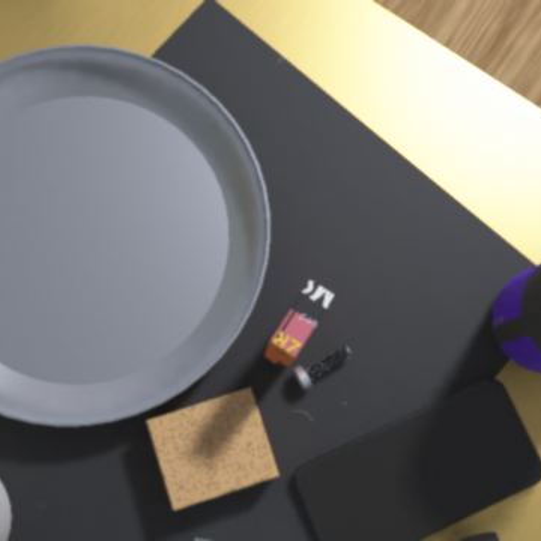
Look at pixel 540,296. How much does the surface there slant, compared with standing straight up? About 0 deg.
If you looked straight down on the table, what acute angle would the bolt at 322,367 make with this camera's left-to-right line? About 31 deg.
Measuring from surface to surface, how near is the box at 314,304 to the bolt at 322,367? About 4 mm.
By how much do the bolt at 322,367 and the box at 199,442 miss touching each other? About 29 mm.
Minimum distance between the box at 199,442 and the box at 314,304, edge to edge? About 22 mm.
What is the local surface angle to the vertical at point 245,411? About 90 deg.
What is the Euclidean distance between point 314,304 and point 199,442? About 118 mm.
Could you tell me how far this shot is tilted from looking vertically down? About 11 deg.
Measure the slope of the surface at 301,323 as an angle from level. About 0 deg.
